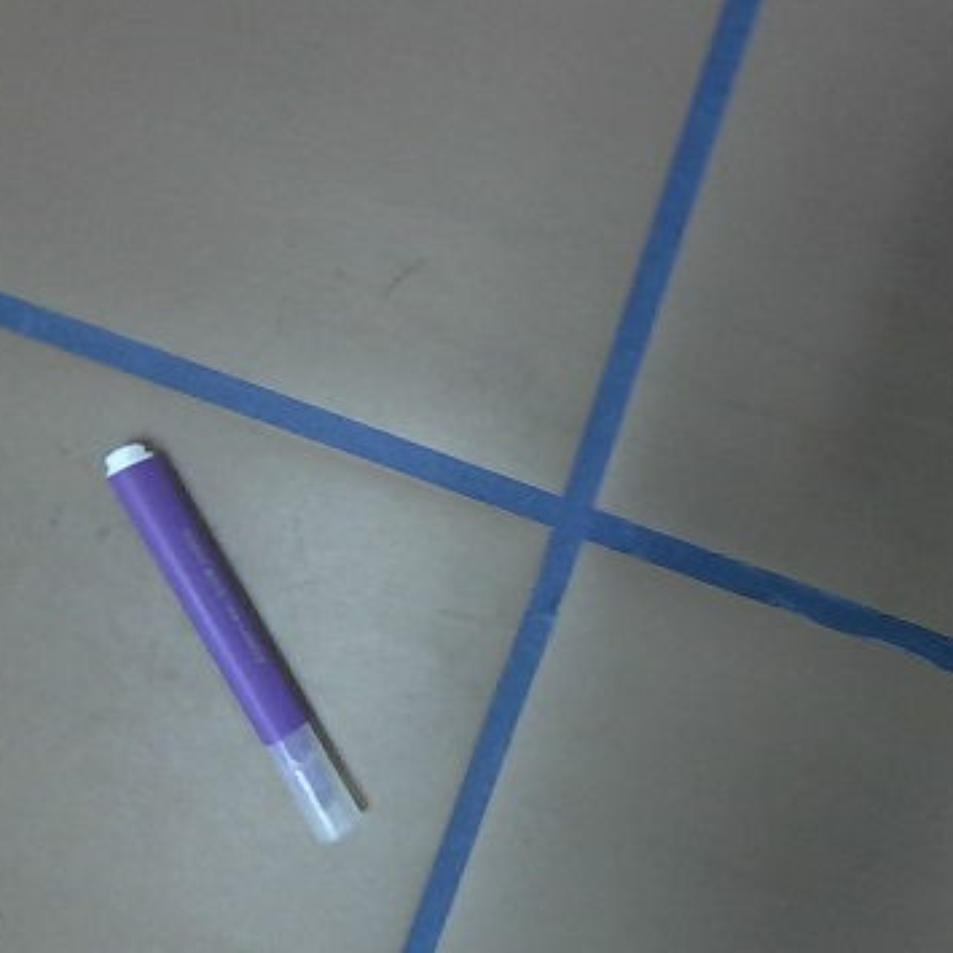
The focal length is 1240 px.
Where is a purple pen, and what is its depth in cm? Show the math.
Pixel: (154, 497)
Edges: (124, 447), (347, 830)
Size in the image = √((347 − 124)² + (830 − 447)²) = 443 px
Actual size ≈ 13.5 cm
Depth = focal length × actual size / size in the image = 1240 × 13.5 / 443 = 37.8 cm
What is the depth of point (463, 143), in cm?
36.1
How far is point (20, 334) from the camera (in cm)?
37.0
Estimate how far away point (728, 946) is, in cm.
40.4
